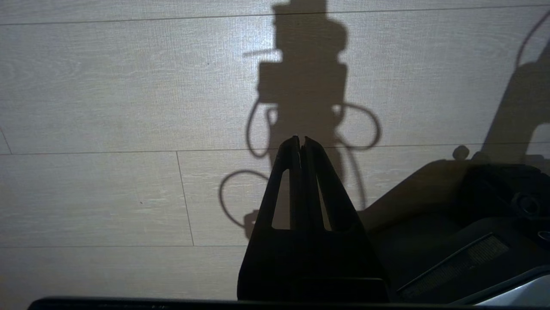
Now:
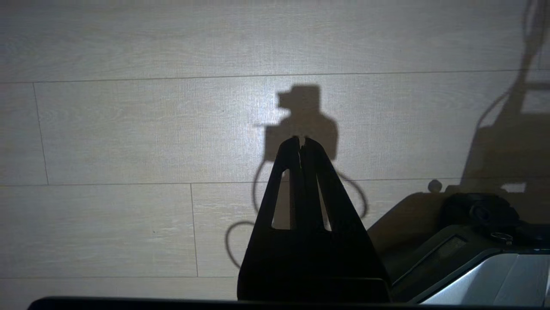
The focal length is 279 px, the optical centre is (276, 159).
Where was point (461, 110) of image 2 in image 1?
[511, 61]
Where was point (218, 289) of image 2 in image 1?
[216, 257]
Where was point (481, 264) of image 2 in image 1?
[530, 283]
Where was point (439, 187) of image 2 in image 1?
[466, 153]
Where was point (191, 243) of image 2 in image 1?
[184, 214]
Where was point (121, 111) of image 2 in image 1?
[80, 65]
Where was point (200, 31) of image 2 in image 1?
out of view
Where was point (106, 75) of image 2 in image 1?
[51, 15]
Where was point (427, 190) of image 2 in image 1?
[451, 157]
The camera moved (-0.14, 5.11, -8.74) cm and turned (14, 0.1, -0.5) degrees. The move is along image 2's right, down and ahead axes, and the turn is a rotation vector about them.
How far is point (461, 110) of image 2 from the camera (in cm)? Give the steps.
Same point in image 1: (511, 61)
Lens distortion: small
Without the rotation = (511, 61) rotated by (-14, -0.1, 0.5) degrees = (499, 135)
Disparity in x = 499 − 461 = 38 px
Pixels from centre = 499 − 276 = 223 px
Depth = (focal length × move right − pixels from centre × move ahead) ÷ disparity = (279 × (-0.14) − 223 × (-8.74)) ÷ 38 = (-39.06 − (-1949.02)) ÷ 38 = 1909.96 ÷ 38 = 50.3 cm
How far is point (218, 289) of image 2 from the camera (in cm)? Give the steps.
Same point in image 1: (216, 257)
Lens distortion: small
Without the rotation = (216, 257) rotated by (-14, -0.1, 0.5) degrees = (206, 342)
Disparity in y = 342 − 289 = 53 px
Pixels from centre = 342 − 159 = 183 px
Depth = (focal length × move down − pixels from centre × move ahead) ÷ disparity = (279 × 5.11 − 183 × (-8.74)) ÷ 53 = (1425.69 − (-1599.42)) ÷ 53 = 3025.11 ÷ 53 = 57.1 cm
